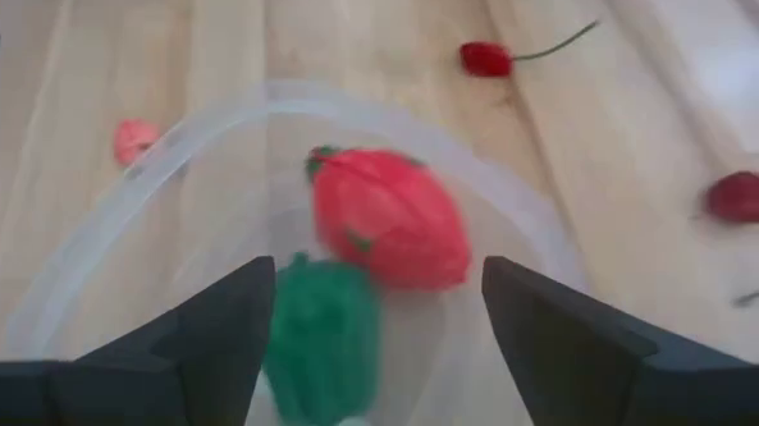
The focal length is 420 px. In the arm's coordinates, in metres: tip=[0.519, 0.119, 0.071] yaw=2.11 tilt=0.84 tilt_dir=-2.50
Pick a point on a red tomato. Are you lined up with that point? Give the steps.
Red tomato: pixel (388, 216)
Where the gripper would land if lowered vertically: (391, 322)
Offset right in the picture ≈ 0.002 m
Offset up in the picture ≈ 0.026 m
Picture right, in the arm's axes = (cos(yaw), sin(yaw)) = (cos(2.11), sin(2.11)) = (-0.513, 0.858)
Picture up, in the arm's axes = (-sin(yaw), cos(yaw)) = (-0.858, -0.513)
Move = offset right × picture right + offset up × picture up = 0.002 × (-0.513, 0.858) + 0.026 × (-0.858, -0.513) = (-0.023, -0.012) m
Target = tip + move = (0.519, 0.119) + (-0.023, -0.012) = (0.496, 0.107) m
Distance to move = √((-0.023)² + (-0.012)²) = 0.026 m
Lined up (within 0.02 m)? 0.026 ≥ 0.02, so no
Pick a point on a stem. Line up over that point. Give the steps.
Stem: pixel (593, 24)
Where the gripper would land if lowered vertically: (391, 322)
Offset right in the picture ≈ 0.123 m
Offset up in the picture ≈ 0.165 m
Picture right, in the arm's axes = (cos(yaw), sin(yaw)) = (cos(2.11), sin(2.11)) = (-0.513, 0.858)
Picture up, in the arm's axes = (-sin(yaw), cos(yaw)) = (-0.858, -0.513)
Move = offset right × picture right + offset up × picture up = 0.123 × (-0.513, 0.858) + 0.165 × (-0.858, -0.513) = (-0.205, 0.021) m
Target = tip + move = (0.519, 0.119) + (-0.205, 0.021) = (0.314, 0.140) m
Distance to move = √((-0.205)² + 0.021²) = 0.206 m
Lined up before moving (within 0.02 m)? 0.206 ≥ 0.02, so no
